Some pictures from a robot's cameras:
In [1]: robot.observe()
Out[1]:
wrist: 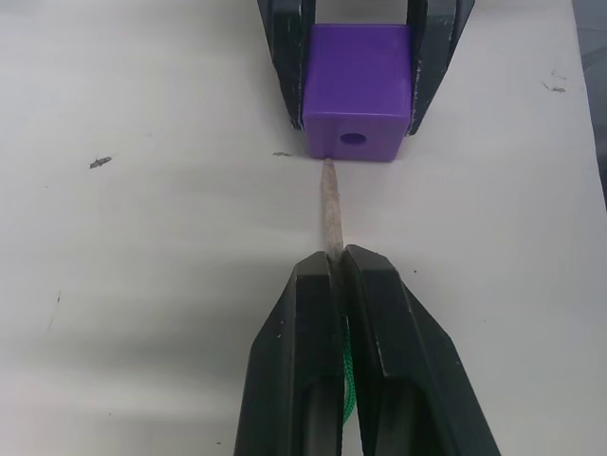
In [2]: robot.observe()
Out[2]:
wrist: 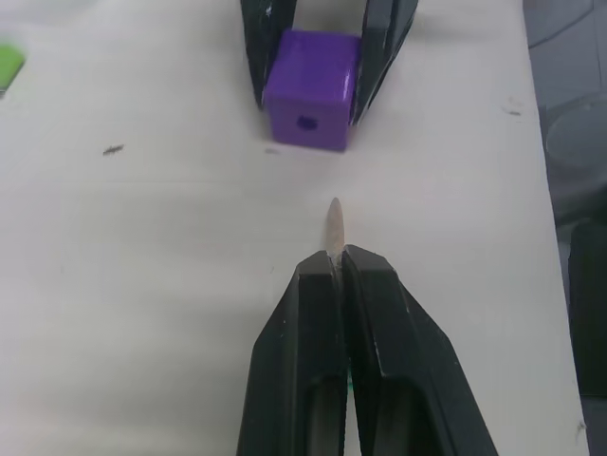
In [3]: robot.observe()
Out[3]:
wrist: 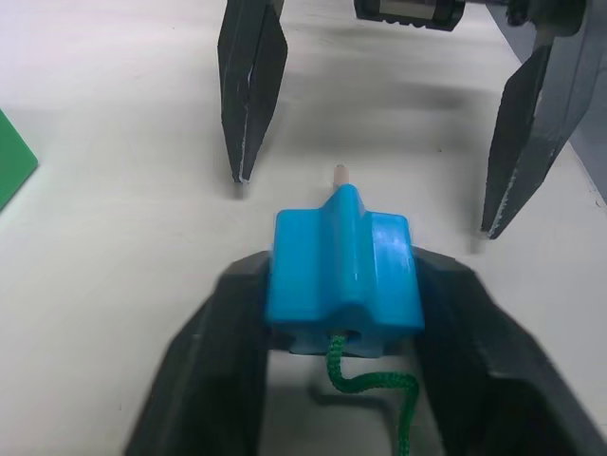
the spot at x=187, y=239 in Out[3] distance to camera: 11 cm.
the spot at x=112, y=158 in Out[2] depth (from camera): 15 cm.
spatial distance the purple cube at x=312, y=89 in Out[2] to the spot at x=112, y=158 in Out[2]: 8 cm.
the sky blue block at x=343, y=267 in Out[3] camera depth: 7 cm.
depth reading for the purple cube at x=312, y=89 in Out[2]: 12 cm.
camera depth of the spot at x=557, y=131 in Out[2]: 31 cm.
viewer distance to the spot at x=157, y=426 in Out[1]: 10 cm.
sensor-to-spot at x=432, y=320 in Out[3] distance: 7 cm.
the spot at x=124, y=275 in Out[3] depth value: 10 cm.
